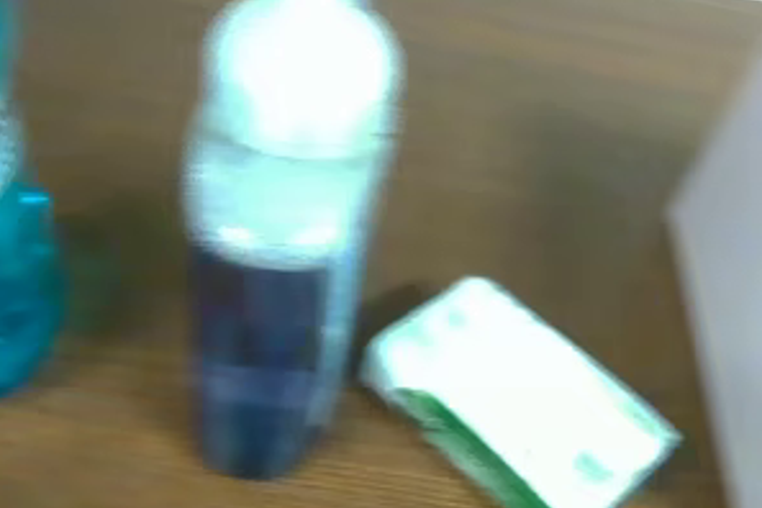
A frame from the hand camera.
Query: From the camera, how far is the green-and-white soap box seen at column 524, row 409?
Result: 10.2 inches
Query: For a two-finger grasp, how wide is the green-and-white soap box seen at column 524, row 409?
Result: 2.2 inches
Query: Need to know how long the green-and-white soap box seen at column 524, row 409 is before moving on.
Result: 3.5 inches
